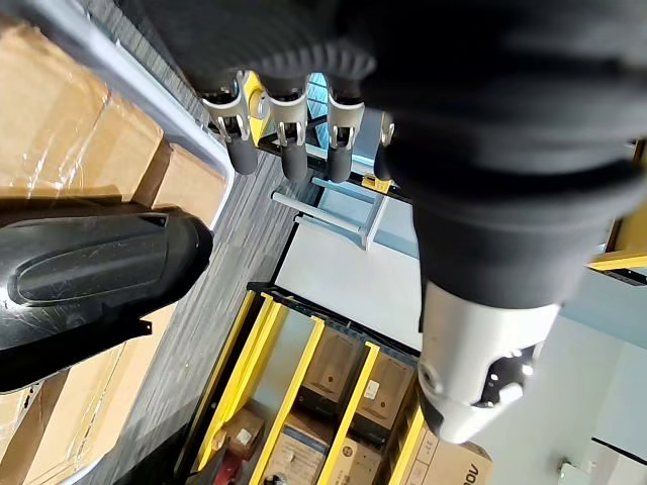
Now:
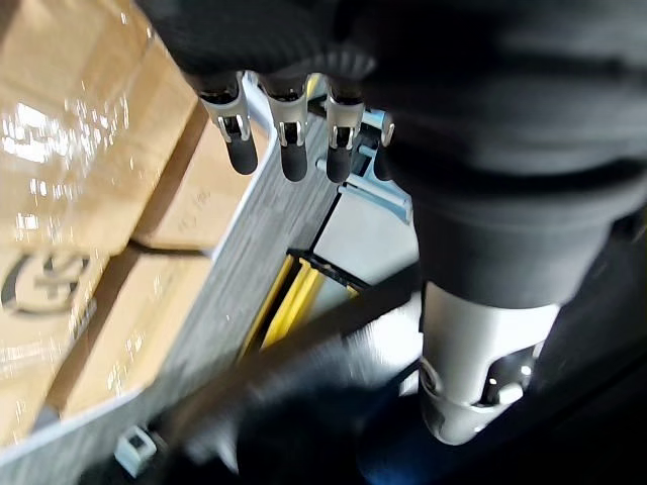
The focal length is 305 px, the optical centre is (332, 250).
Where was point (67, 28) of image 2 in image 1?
[21, 100]
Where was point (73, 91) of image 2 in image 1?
[26, 159]
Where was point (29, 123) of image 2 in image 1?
out of view
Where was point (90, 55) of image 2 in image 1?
[45, 122]
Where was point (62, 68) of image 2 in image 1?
[15, 137]
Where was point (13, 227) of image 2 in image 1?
out of view
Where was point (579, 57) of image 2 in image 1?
on the gripper
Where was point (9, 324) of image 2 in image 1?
out of view
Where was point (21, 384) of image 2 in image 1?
out of view
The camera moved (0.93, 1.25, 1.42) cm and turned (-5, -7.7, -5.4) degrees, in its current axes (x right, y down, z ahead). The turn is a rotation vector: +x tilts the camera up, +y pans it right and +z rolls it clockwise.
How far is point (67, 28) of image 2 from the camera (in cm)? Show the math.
Match in image 1: (21, 100)
Lens distortion: small
Without the rotation = (21, 100) rotated by (5, 7.7, 5.4) degrees = (98, 60)
Shift in y = 60 - 28 = 32 px
Pixels from centre = 60 - 250 = -190 px
Depth = (focal length · move down - pixels from centre · move ahead) / shift = (305 · 1.25 - (-190) · 1.42) / 32 = (381.25 - (-269.8)) / 32 = 651.05 / 32 = 20.3 cm
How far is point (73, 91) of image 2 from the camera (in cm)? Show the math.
Match in image 1: (26, 159)
Lens distortion: small
Without the rotation = (26, 159) rotated by (5, 7.7, 5.4) degrees = (101, 117)
Shift in x = 101 - 73 = 28 px
Pixels from centre = 101 - 332 = -231 px
Depth = (focal length · move right - pixels from centre · move ahead) / shift = (305 · 0.93 - (-231) · 1.42) / 28 = (283.65 - (-328.02)) / 28 = 611.67 / 28 = 21.8 cm
